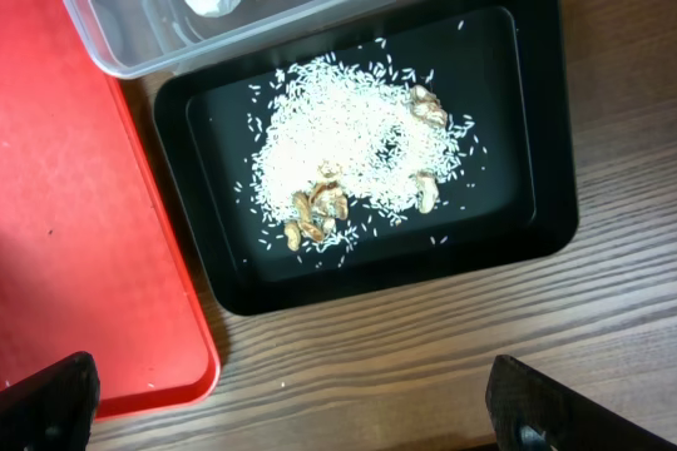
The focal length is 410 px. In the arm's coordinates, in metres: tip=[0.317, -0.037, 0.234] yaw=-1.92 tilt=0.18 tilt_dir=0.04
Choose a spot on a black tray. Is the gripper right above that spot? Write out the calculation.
Black tray: pixel (494, 58)
Spot straight below the gripper: (314, 193)
Gap right in the picture ≈ 0.127 m
Gap up in the picture ≈ 0.099 m
Picture right, in the arm's axes = (cos(yaw), sin(yaw)) = (cos(-1.92), sin(-1.92)) = (-0.342, -0.940)
Picture up, in the arm's axes = (-sin(yaw), cos(yaw)) = (0.940, -0.342)
Move = gap right × picture right + gap up × picture up = 0.127 × (-0.342, -0.940) + 0.099 × (0.940, -0.342) = (0.050, -0.153) m
Target = tip + move = (0.317, -0.037) + (0.050, -0.153) = (0.367, -0.190) m
Length of the move = √(0.050² + (-0.153)²) = 0.161 m
Lined up (within 0.02 m)? 0.161 ≥ 0.02, so no
